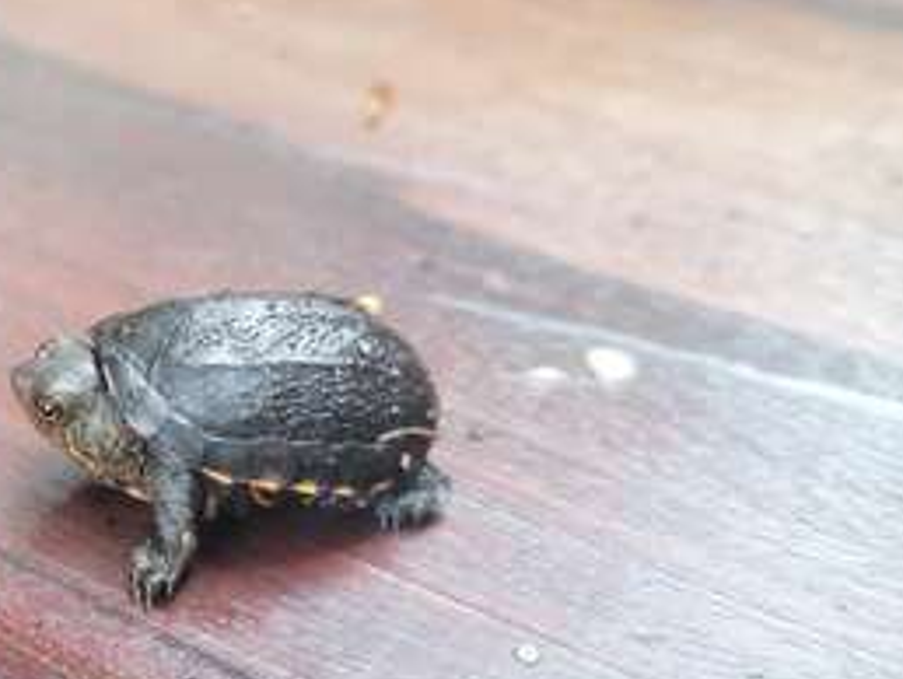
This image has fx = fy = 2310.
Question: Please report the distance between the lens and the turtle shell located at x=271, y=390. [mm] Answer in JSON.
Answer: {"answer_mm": 173}

